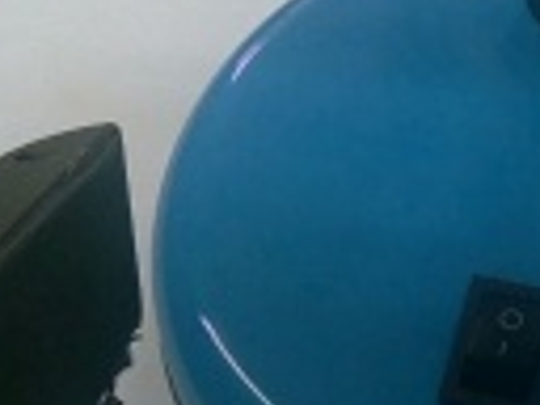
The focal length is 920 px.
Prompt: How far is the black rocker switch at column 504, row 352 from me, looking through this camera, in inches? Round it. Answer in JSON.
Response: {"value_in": 5}

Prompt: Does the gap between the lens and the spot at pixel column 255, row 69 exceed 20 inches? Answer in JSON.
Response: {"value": false}

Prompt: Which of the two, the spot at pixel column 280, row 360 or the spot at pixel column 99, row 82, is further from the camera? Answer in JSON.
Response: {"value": "spot at pixel column 99, row 82"}

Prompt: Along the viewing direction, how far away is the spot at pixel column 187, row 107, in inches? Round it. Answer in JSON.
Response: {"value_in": 8}

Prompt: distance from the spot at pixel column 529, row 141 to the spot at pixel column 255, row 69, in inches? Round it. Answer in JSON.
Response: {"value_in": 2}

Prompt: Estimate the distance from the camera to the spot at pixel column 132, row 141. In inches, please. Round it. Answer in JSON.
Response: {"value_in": 8}

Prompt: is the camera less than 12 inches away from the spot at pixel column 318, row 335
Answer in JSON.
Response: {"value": true}

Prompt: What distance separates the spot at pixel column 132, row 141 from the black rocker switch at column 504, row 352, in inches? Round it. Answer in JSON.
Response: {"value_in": 4}

